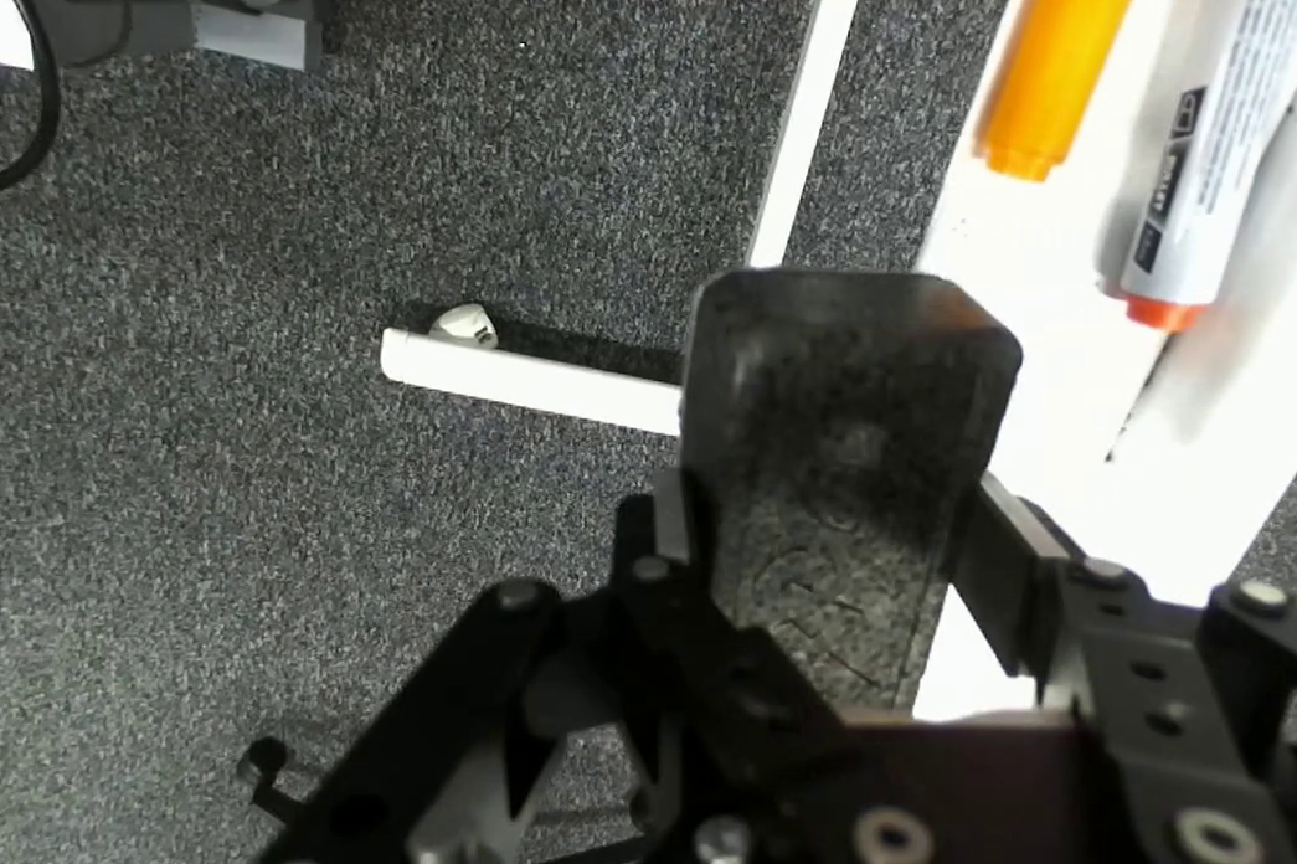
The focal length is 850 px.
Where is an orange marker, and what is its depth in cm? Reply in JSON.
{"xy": [1058, 77], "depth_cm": 16.3}
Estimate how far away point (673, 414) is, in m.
0.97
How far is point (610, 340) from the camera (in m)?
1.04
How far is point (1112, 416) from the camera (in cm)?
20.1
